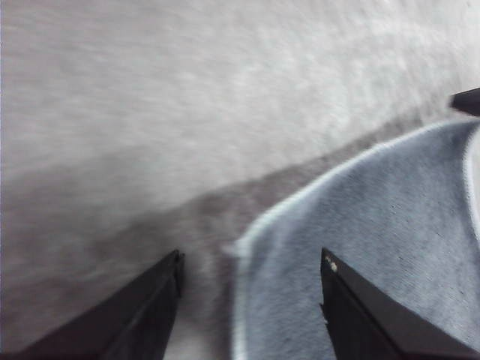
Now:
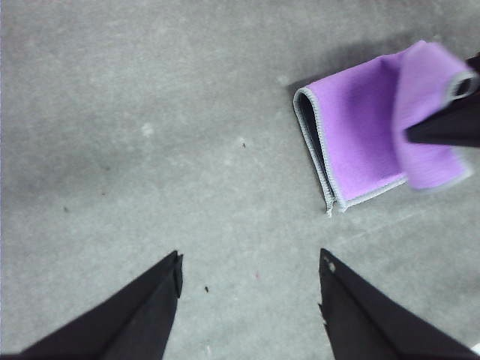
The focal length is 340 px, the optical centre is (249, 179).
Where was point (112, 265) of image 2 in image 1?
out of view
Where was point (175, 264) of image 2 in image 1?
on the gripper
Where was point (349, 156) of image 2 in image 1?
out of view
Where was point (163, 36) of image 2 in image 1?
out of view
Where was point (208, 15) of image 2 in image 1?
out of view
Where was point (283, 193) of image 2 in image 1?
out of view
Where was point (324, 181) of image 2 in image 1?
out of view
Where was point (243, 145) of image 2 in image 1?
out of view
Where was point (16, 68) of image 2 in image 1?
out of view
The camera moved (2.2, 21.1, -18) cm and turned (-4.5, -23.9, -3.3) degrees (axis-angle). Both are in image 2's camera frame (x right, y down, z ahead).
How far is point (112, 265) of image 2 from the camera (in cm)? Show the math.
Same point in image 1: out of view, so can't triangulate
Estimated depth: about 26.7 cm
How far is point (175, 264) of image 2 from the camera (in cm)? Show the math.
Same point in image 1: it moves with the camera, so can't triangulate
Estimated depth: about 11.3 cm
